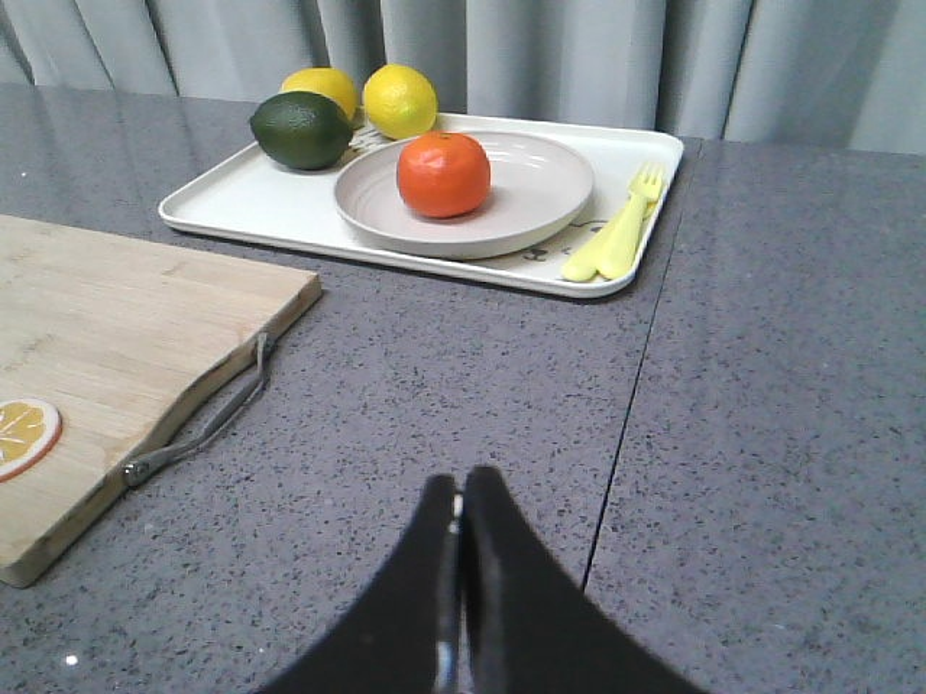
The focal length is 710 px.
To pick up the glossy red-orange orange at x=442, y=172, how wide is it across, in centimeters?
7 cm
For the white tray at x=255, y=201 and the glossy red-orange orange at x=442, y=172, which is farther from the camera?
the white tray
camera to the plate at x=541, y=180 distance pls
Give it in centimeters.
58 cm
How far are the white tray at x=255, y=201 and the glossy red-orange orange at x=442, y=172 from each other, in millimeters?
186 mm
